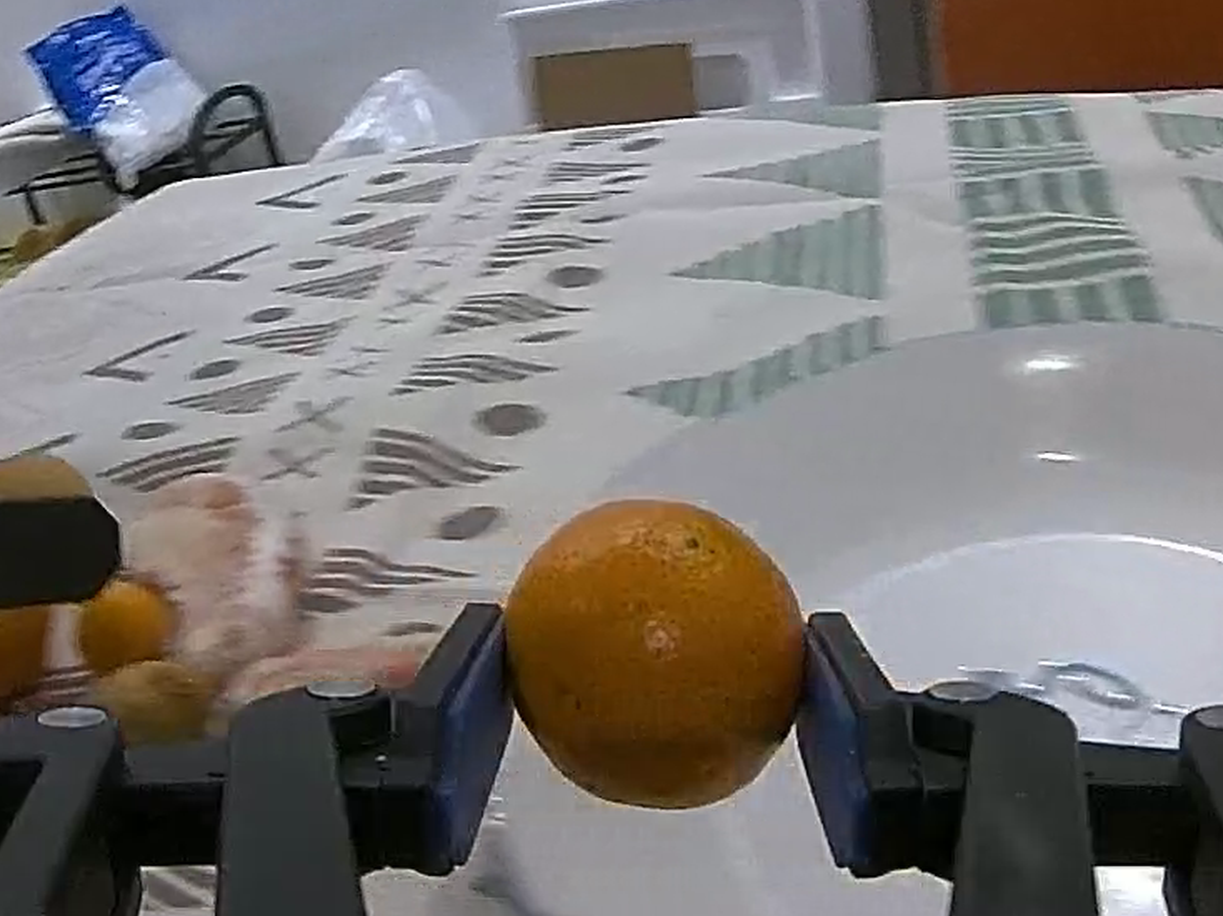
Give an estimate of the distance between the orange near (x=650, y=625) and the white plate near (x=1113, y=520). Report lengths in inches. 6.8 in.
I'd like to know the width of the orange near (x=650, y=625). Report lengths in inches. 1.2 in.
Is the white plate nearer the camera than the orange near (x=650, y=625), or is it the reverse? The orange.
